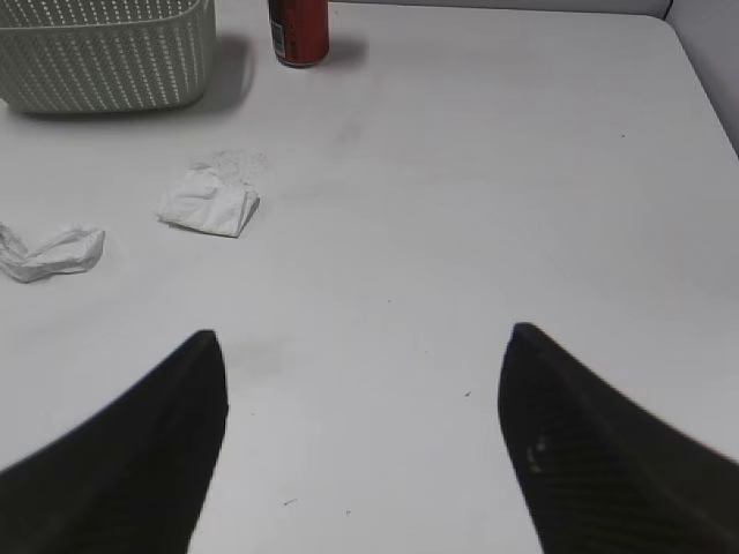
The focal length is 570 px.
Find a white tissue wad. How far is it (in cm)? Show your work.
Position in the image: (209, 204)
Opposite edges: (173, 187), (245, 223)
Size in the image = √((245 − 173)² + (223 − 187)²) = 80 px
True size ≈ 6.2 cm
Depth = focal length × true size ÷ size in the image = 570 × 6.2 ÷ 80 = 44.2 cm
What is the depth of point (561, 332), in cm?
36.5
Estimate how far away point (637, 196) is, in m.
0.443
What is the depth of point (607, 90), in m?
0.530
